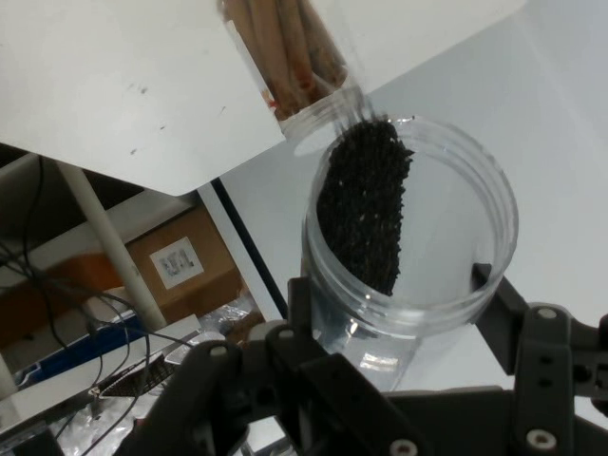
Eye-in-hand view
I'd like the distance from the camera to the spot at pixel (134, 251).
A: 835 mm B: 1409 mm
B: 1409 mm
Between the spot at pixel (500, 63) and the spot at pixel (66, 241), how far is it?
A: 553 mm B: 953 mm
B: 953 mm
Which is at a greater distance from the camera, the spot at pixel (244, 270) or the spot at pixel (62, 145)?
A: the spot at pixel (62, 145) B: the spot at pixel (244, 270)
B: the spot at pixel (244, 270)
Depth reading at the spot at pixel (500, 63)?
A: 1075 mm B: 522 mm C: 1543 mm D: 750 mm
A: 1075 mm
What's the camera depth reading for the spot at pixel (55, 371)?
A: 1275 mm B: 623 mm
A: 1275 mm
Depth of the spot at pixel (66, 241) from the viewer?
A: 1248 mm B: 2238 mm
A: 1248 mm
